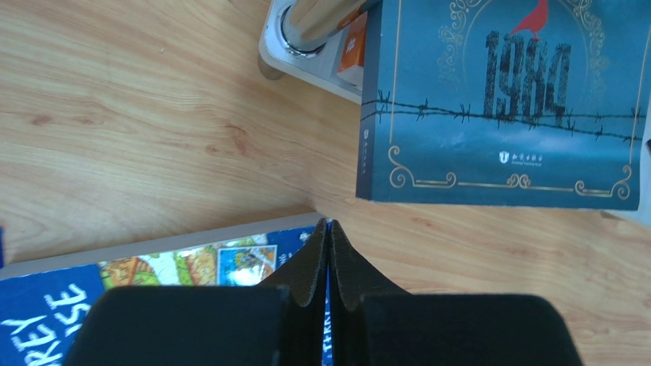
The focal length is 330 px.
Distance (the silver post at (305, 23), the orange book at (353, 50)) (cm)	3
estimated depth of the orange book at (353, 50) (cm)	16
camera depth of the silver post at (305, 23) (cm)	16
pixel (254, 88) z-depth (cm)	24
